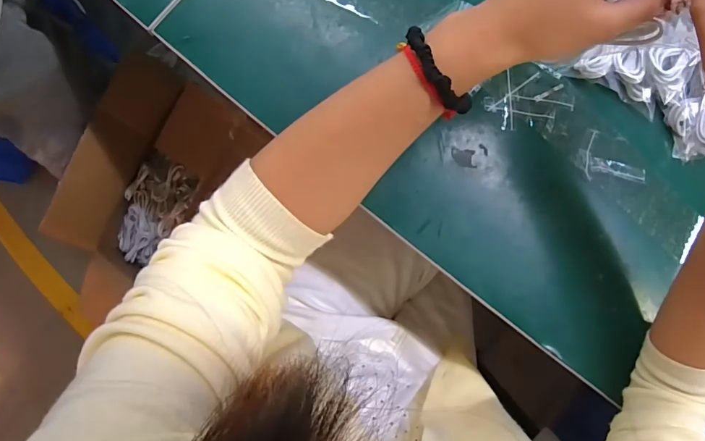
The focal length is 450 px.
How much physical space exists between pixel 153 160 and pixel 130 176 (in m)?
0.100

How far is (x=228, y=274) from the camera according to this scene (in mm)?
257

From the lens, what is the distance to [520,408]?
3.687 feet

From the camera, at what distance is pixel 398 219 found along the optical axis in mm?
329

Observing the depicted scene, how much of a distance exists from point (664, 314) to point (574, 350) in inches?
3.37

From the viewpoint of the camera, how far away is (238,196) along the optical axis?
11.20 inches

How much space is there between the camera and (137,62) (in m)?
0.739

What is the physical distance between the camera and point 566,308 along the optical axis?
335 mm

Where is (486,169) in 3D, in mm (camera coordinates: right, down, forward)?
(103, -40, 332)

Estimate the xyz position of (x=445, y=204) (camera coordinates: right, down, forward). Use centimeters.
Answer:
(7.0, -1.2, 32.9)

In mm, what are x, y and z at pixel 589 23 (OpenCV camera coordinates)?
(122, -107, 196)

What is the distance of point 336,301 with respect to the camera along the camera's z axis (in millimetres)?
495

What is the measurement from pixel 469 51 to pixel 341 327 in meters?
0.346

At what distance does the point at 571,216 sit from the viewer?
0.338 metres

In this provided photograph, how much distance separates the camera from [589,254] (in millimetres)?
334
